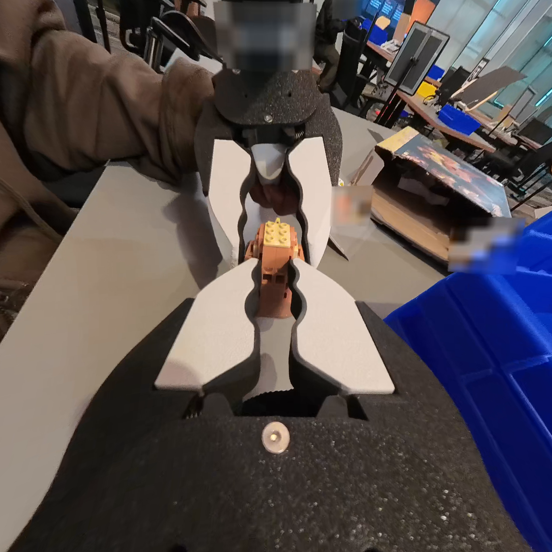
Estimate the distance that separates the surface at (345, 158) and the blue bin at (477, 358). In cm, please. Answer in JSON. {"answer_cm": 49.6}
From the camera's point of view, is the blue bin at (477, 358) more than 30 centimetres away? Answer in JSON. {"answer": false}
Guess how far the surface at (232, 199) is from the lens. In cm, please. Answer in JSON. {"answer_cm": 15.6}
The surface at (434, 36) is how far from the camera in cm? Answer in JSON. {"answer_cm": 145.4}
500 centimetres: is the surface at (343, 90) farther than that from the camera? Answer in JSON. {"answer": false}
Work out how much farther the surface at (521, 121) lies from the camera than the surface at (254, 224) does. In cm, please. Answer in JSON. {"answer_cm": 329.2}
